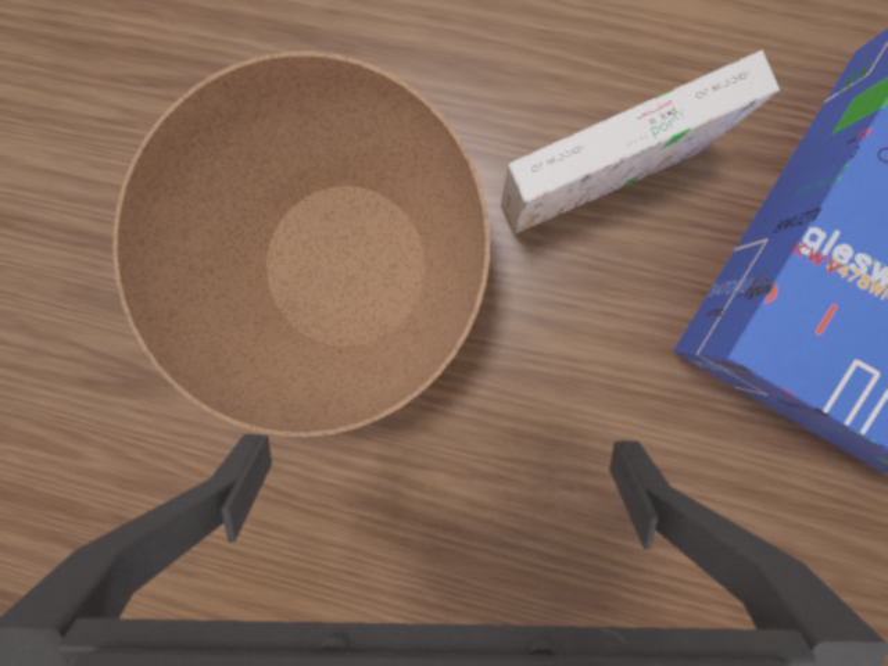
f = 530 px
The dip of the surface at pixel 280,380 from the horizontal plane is 64°.
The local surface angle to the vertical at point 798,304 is 90°.
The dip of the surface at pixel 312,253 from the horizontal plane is 0°.
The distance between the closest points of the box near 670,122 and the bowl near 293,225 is 1.5 centimetres.
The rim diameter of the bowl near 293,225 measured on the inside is 17.2 centimetres.
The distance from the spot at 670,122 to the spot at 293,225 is 21.9 centimetres.
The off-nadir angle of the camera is 4°.
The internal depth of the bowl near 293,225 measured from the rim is 8.7 centimetres.
